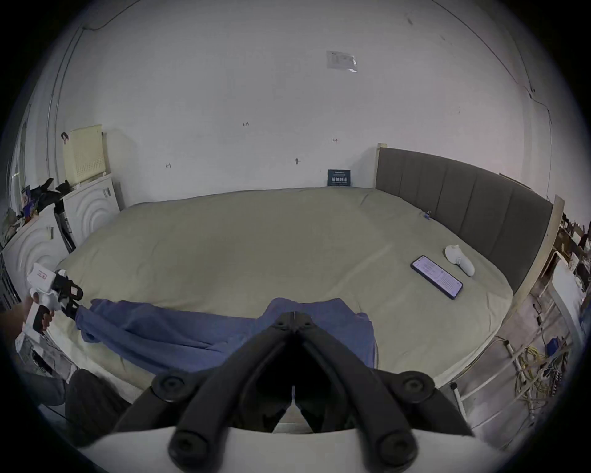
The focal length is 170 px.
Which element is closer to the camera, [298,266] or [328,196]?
[298,266]

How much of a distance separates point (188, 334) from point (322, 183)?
1192mm

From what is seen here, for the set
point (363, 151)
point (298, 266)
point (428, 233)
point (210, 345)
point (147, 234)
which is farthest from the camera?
point (363, 151)

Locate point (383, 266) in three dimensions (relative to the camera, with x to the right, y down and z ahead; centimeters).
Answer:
(23.5, 7.8, 42.4)

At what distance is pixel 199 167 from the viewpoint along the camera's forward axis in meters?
1.06

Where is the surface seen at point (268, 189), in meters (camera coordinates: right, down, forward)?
(-0.185, -0.321, 1.145)

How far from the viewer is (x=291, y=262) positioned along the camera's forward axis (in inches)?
17.79

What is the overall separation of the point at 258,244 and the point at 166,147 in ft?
3.85

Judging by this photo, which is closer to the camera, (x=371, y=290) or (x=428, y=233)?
(x=371, y=290)

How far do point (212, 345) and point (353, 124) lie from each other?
1.36 metres

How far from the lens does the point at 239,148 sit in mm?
1047

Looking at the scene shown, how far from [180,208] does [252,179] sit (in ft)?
1.71

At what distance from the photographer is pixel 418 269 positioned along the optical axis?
39.8cm

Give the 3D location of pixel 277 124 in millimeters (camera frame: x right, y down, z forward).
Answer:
(-117, -739, 999)

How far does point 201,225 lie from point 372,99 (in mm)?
1357

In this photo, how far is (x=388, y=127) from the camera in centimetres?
102.7

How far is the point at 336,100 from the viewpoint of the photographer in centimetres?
93.5

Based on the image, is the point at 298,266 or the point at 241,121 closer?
the point at 298,266

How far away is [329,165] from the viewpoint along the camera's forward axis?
1.16 meters

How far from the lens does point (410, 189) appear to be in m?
0.77

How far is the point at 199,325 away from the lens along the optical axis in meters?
0.27

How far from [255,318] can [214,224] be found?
0.49m

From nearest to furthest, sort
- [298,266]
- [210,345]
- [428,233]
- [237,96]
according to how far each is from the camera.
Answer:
[210,345]
[298,266]
[428,233]
[237,96]
